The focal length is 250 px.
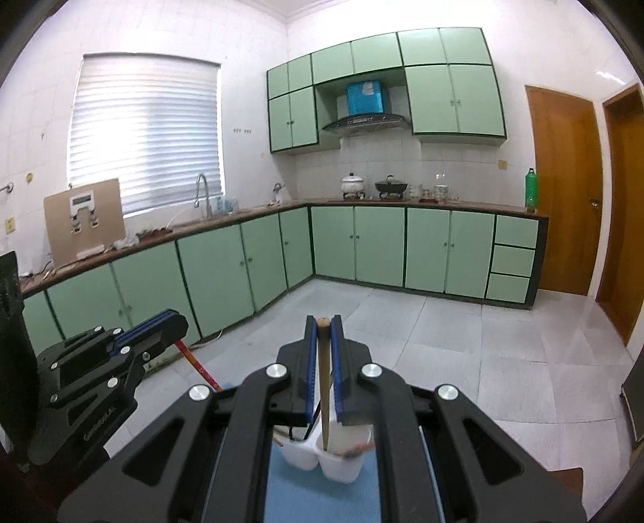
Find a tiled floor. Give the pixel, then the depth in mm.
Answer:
(463, 353), 1228 mm

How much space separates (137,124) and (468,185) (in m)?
2.841

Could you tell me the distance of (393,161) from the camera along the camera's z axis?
2.224 metres

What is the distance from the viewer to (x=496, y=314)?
5.020ft

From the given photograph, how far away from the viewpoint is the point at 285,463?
1.106ft

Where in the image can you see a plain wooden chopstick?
[324,398]

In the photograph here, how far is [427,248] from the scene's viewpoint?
6.006 ft

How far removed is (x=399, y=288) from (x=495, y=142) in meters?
1.551

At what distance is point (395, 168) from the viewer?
2244 millimetres

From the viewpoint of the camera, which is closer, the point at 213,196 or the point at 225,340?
the point at 225,340

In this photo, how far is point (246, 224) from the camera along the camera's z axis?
5.461 feet

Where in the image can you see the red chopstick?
(196, 365)

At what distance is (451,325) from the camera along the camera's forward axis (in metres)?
1.512

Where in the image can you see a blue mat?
[317, 503]

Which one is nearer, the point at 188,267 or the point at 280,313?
the point at 188,267

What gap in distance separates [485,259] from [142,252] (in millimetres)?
2262

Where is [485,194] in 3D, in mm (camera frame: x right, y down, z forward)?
(1480, -629, 1851)

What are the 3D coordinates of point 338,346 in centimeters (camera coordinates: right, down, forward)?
(0.6, 3.4, 9.7)

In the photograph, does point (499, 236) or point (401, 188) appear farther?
point (401, 188)

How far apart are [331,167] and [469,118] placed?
1.591m

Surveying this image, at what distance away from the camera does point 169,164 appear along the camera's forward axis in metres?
1.590
